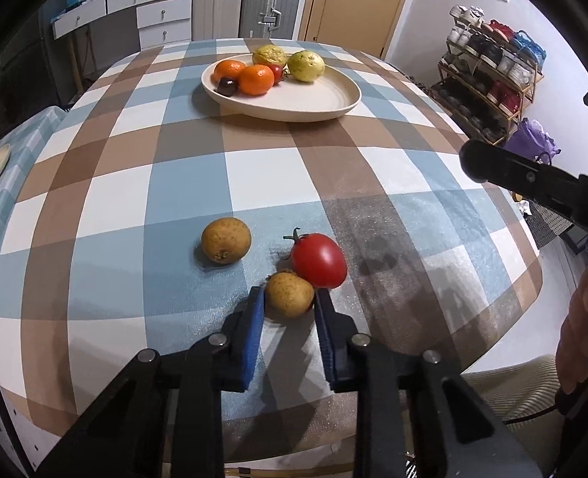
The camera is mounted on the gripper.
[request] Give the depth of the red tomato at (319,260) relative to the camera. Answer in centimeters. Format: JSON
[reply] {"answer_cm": 12.7}
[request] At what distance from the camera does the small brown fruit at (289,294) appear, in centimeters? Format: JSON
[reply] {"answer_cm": 11.7}
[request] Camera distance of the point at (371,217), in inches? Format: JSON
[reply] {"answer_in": 7.1}
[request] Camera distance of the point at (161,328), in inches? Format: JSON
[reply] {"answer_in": 4.5}
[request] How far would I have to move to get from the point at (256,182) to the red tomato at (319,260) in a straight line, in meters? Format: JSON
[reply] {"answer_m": 0.086}
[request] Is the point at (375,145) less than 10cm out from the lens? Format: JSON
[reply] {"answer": false}
